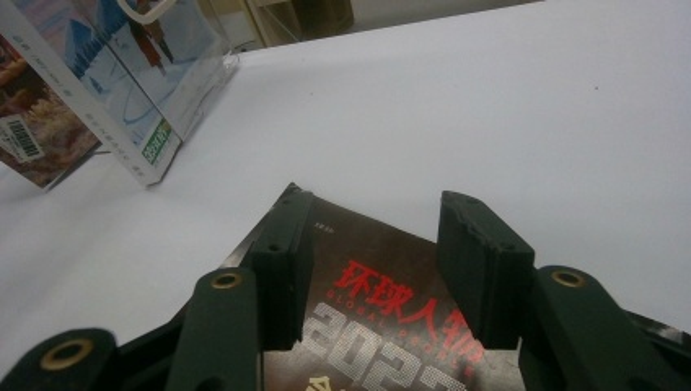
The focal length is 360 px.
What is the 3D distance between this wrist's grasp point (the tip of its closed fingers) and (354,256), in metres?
0.09

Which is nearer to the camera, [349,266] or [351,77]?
[349,266]

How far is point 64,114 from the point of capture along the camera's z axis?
339 mm

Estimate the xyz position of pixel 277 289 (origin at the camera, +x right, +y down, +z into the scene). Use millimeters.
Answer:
(-14, 19, 74)

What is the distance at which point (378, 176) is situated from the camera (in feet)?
0.77

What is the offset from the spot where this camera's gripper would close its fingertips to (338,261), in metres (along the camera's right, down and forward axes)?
(-0.013, 0.029, 0.082)

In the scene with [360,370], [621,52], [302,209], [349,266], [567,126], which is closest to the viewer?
[302,209]

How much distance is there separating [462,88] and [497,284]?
23.1 centimetres

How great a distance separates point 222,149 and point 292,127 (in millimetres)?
64

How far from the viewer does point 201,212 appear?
259mm

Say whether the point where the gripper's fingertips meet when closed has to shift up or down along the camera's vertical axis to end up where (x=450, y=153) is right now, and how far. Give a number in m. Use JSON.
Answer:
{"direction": "up", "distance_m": 0.034}

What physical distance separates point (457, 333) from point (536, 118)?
15.6cm

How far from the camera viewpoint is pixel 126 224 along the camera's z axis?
0.27 m

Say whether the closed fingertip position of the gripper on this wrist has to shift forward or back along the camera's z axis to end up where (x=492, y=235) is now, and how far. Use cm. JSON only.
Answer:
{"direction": "back", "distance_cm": 3.5}

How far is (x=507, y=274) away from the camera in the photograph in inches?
2.82

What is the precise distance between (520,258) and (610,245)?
131mm

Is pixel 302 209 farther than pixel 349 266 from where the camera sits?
No

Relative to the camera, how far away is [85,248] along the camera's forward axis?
26.7 centimetres

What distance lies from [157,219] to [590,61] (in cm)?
34.0

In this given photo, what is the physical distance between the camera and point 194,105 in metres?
0.34

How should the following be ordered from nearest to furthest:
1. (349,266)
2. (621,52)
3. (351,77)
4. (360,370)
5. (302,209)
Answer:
(302,209)
(360,370)
(349,266)
(621,52)
(351,77)

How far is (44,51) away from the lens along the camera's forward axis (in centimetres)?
21.0

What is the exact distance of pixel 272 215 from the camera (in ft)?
0.30

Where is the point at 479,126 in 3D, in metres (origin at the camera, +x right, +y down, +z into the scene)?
(0.091, -0.047, 0.240)

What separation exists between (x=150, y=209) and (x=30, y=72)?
18.8 cm

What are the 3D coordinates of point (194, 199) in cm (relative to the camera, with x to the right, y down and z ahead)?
(-11.5, 0.3, 27.1)

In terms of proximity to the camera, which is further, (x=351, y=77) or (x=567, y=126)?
(x=351, y=77)
